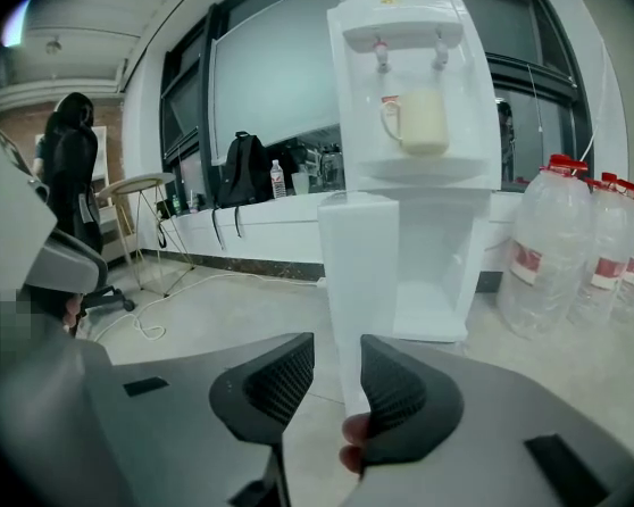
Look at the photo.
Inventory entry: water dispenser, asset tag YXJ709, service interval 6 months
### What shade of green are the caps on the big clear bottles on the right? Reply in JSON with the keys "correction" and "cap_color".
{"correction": "The caps are not green", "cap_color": "red"}

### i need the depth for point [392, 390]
0.066 m

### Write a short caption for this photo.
A gripper points toward a white dispenser in a room with large windows.

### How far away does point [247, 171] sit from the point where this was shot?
0.887 m

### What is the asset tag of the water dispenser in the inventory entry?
YXJ709

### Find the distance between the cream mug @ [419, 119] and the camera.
0.182 m

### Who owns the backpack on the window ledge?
Can't tell from the photo.

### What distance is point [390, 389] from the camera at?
0.068 m

